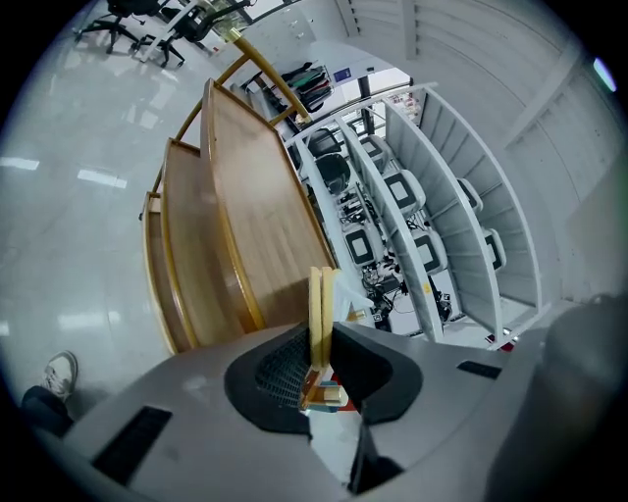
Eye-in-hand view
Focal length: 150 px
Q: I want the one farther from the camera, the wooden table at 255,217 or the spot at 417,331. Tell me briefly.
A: The spot at 417,331 lies farther out.
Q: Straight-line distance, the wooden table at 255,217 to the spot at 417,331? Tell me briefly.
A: Roughly 161.9 centimetres.
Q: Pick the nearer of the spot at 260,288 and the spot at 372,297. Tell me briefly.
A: The spot at 260,288, it seems.
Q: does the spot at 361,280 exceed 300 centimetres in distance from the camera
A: no
